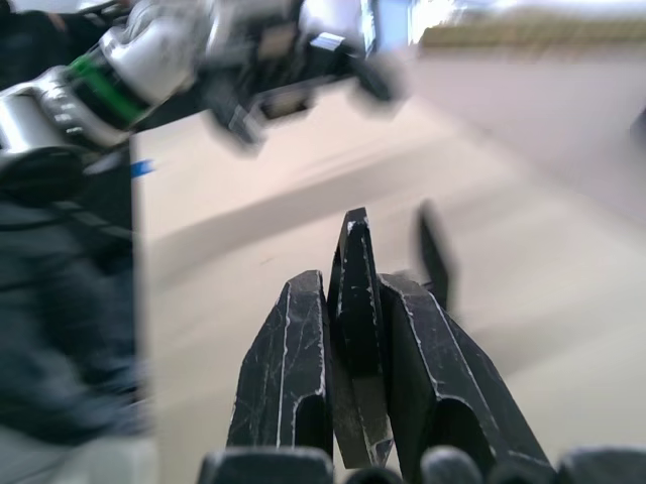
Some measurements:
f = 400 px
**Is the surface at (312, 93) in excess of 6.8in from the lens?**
Yes

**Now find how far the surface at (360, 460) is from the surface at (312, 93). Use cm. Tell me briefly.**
From the surface at (312, 93) to the surface at (360, 460) it is 21.8cm.

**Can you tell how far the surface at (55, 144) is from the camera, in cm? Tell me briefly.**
Along the camera's viewing axis, the surface at (55, 144) is 30.5cm out.

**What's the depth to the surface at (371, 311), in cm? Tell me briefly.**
The estimated depth of the surface at (371, 311) from the camera is 7.4cm.

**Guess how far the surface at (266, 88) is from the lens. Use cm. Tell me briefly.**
The estimated depth of the surface at (266, 88) from the camera is 24.0cm.

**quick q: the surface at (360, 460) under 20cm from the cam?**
Yes

